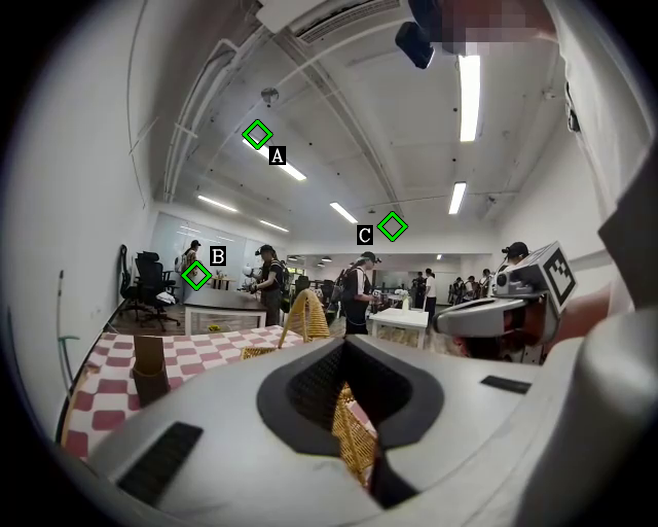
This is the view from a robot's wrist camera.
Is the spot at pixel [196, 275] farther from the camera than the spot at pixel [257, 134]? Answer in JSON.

{"estimate": true}

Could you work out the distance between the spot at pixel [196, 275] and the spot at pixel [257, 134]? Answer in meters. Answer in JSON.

{"estimate_m": 4.14}

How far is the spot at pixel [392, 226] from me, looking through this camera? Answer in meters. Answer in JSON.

{"estimate_m": 4.85}

